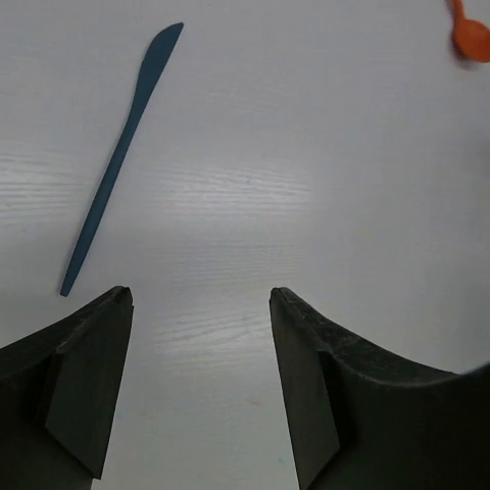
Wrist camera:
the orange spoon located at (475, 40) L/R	right
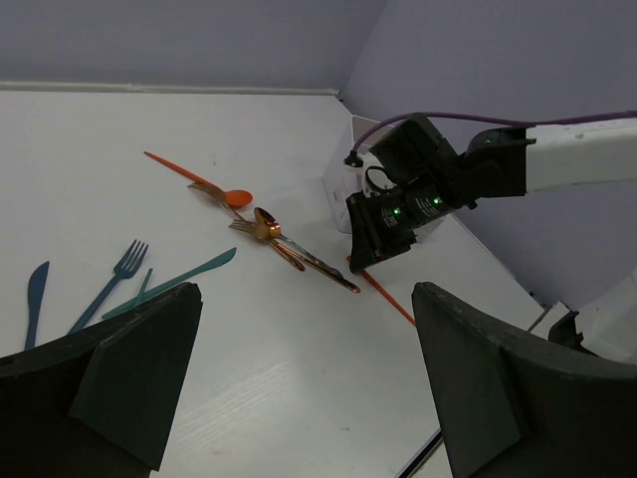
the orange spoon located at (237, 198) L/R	left
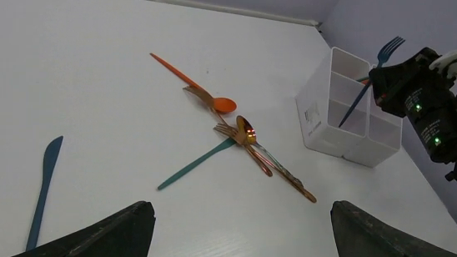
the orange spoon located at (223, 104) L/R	left
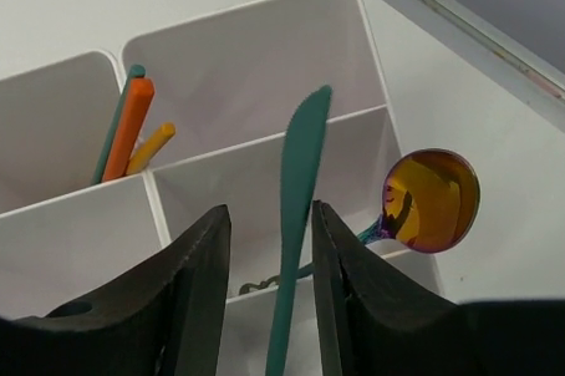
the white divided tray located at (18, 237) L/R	left
